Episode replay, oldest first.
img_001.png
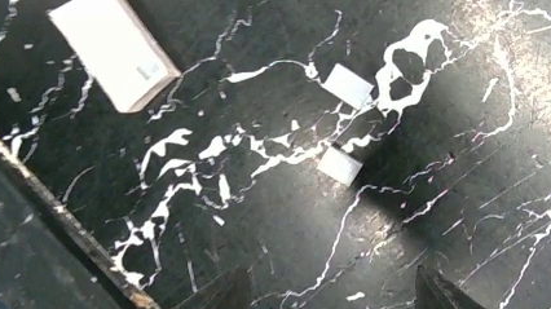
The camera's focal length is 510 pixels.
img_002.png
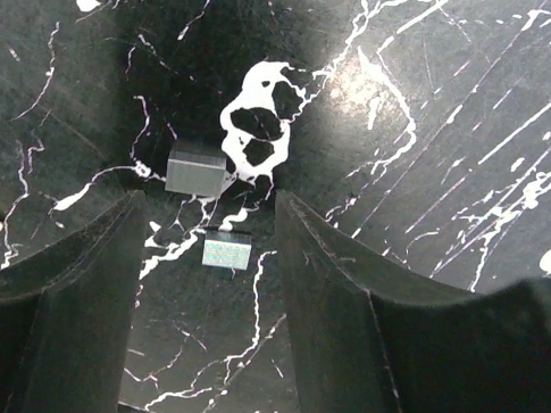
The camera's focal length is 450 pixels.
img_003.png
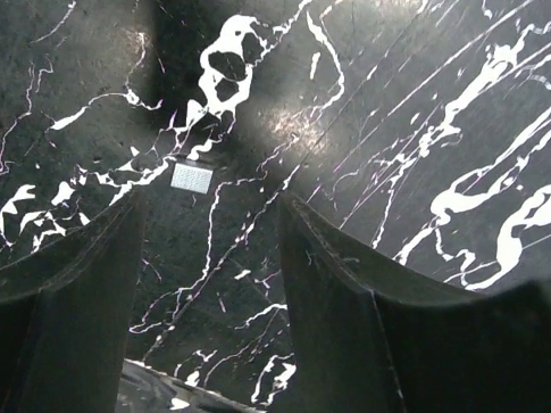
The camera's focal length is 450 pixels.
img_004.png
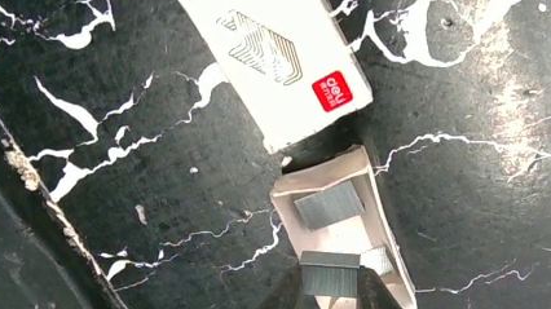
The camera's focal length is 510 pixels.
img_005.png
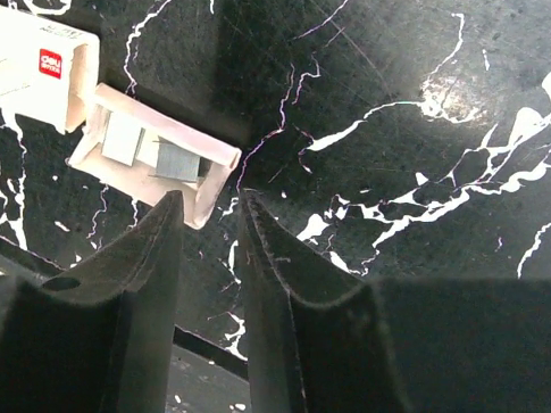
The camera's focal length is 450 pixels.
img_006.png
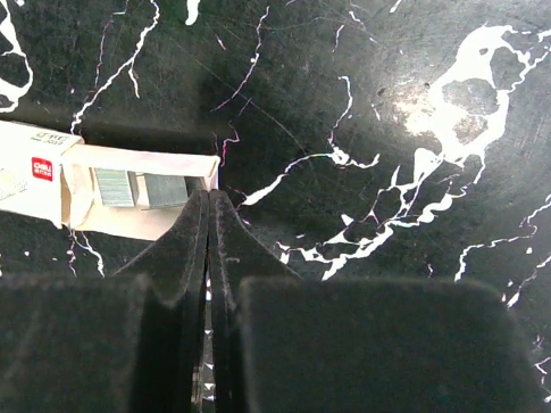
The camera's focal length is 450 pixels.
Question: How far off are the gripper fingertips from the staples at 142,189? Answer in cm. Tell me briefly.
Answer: Distance from the fingertips to the staples at 142,189: 2.6 cm.

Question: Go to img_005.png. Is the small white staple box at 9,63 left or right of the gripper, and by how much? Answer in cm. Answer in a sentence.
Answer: Compared with the fingertips, the small white staple box at 9,63 sits off to the side by 6.4 cm left.

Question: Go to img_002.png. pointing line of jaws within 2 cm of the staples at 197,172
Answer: Yep.

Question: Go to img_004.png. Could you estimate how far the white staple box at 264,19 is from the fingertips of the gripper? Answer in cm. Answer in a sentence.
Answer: The white staple box at 264,19 is located 7.3 cm from the end effector's fingertips.

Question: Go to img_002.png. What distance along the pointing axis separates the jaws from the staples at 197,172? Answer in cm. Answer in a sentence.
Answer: In the gripper's forward direction, the gap from the tips to the staples at 197,172 measures 0.6 cm.

